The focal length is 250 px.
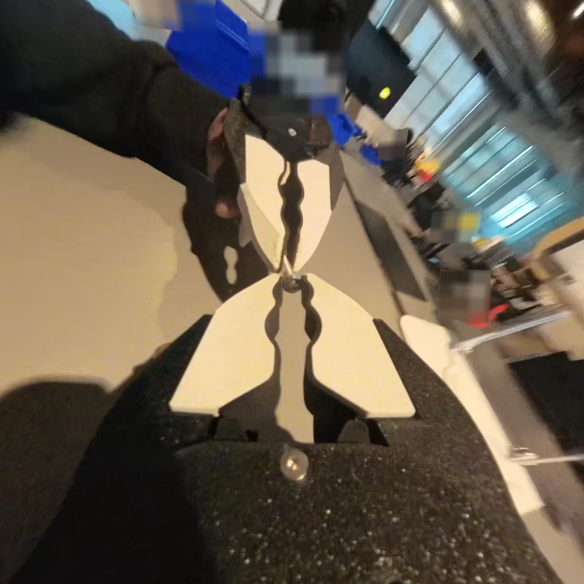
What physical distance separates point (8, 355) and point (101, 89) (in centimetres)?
21.7

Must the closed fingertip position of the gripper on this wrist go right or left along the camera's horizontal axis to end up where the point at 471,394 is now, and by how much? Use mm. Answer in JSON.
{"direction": "right", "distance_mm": 238}

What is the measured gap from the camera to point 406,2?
14.912 ft

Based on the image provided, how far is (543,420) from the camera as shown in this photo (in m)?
1.890

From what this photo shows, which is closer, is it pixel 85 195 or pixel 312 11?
pixel 312 11

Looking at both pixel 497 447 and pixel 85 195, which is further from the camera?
pixel 497 447

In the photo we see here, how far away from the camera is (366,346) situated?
0.263 ft

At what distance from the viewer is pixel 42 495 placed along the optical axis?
4.00 inches

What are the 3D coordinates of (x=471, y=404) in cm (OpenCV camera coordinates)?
(22.6, 14.2, 30.8)

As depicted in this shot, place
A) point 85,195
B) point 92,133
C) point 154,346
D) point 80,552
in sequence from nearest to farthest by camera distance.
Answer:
point 80,552 → point 154,346 → point 85,195 → point 92,133

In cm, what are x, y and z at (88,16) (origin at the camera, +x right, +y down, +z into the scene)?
(-15.8, -21.3, 18.9)

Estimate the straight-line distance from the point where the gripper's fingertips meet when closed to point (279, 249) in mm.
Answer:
16

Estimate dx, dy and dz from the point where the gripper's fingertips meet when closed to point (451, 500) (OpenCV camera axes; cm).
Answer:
(2.9, 4.8, -9.9)

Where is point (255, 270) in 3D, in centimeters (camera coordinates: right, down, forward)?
(-3.7, -2.2, 24.6)

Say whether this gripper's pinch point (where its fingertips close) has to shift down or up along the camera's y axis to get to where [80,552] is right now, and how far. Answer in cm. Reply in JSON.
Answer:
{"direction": "down", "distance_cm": 5.1}

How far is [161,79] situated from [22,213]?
0.156 metres

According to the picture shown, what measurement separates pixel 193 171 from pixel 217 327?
265 millimetres

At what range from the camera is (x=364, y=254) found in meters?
0.407

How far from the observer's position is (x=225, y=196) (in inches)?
6.65

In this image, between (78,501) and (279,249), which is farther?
(279,249)

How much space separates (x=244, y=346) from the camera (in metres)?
0.079

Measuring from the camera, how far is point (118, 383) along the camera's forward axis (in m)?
0.136

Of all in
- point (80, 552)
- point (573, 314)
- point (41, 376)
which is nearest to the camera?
point (80, 552)

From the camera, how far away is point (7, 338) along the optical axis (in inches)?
4.81

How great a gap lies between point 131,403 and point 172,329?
0.114m

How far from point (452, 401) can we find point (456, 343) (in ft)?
1.349

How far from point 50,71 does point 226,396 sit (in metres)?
0.283
